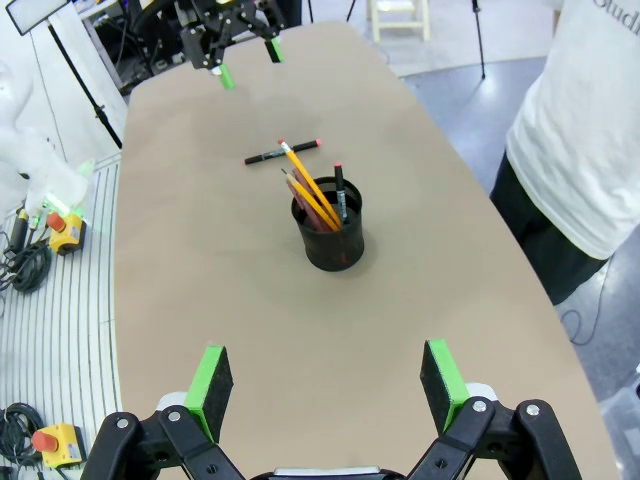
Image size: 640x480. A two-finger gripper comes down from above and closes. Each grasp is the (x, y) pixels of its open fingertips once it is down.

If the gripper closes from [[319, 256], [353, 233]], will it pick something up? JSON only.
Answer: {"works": false, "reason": "finger_hits_object"}

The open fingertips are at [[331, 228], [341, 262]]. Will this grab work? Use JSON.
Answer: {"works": true}

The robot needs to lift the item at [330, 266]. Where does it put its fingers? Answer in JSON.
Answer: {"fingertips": [[295, 242], [369, 233]]}

